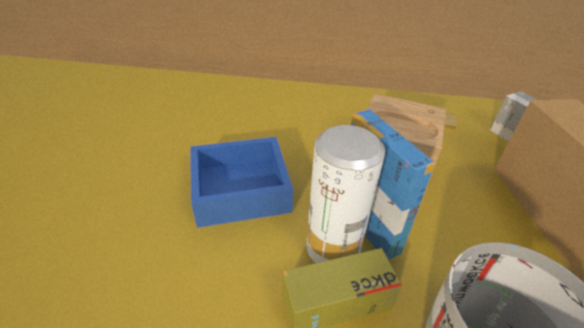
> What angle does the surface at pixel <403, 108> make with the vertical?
90°
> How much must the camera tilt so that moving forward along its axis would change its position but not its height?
41°
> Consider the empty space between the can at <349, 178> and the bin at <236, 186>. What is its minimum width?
3.6 cm
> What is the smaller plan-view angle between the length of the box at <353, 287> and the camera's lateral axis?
15°
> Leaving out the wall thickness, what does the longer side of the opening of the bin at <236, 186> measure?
8.6 cm
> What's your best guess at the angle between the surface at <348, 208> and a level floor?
90°
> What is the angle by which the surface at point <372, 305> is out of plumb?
0°
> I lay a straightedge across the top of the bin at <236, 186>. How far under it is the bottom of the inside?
2.9 cm
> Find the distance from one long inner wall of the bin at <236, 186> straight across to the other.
7.7 cm
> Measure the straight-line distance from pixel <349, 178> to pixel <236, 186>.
18.5 cm
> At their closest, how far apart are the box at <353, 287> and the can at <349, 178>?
0.8 cm
